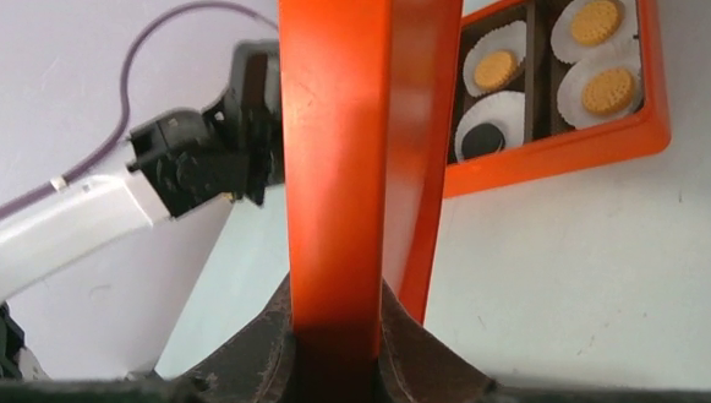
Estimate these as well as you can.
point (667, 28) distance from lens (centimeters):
50.2
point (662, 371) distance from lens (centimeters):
38.5
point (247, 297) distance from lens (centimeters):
76.7
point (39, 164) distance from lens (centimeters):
75.5
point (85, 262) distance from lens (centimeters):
81.9
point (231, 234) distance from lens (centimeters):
87.1
